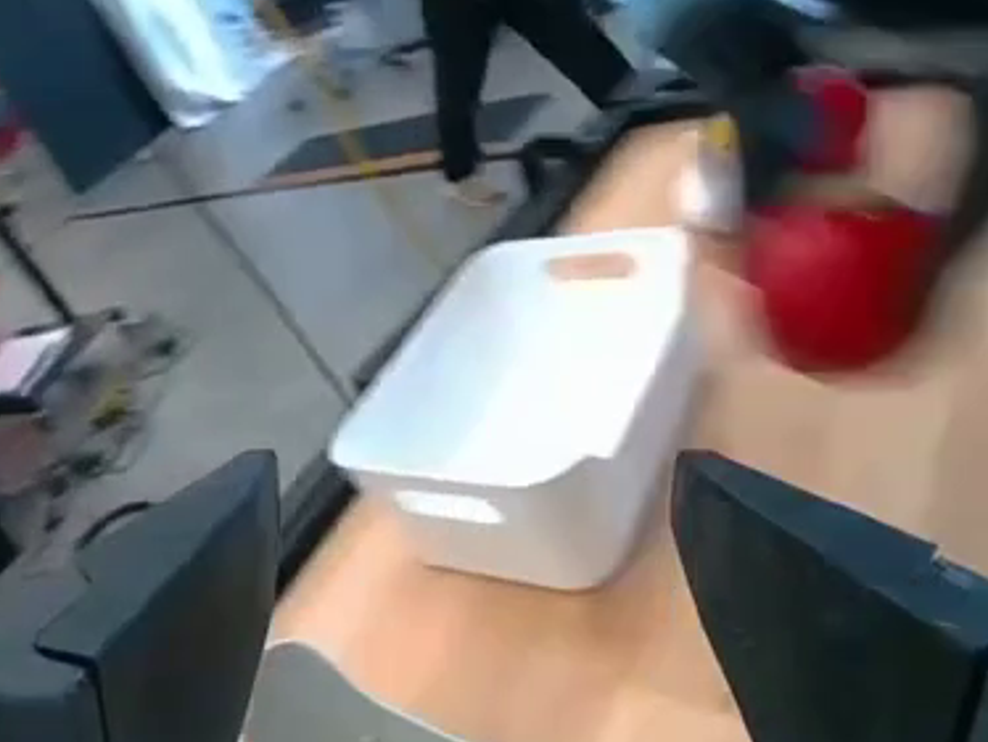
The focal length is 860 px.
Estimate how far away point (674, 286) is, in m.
0.467
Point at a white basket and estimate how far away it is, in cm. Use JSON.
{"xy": [511, 426], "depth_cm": 52.1}
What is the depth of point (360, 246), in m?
3.220
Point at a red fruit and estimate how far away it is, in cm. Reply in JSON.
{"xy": [838, 260], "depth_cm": 26.9}
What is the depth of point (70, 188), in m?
4.979
